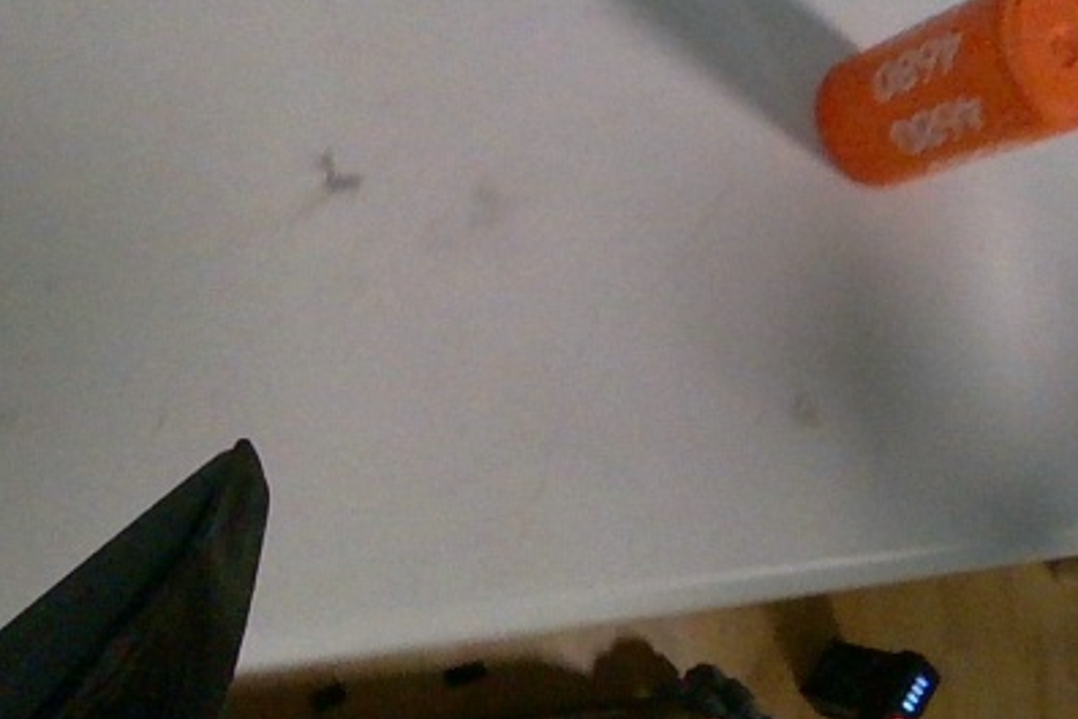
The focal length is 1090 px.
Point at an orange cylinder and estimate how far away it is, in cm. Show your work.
Position in the image: (1014, 66)
Edges: (941, 12), (988, 151)
Apparent span = √((988 - 941)² + (151 - 12)²) = 147 px
Physical span ≈ 4.1 cm
Depth = focal length × physical span / apparent span = 1090 × 4.1 / 147 = 30.4 cm
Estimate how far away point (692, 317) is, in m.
0.323
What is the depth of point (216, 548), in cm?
8.8
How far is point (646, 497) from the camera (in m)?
0.303
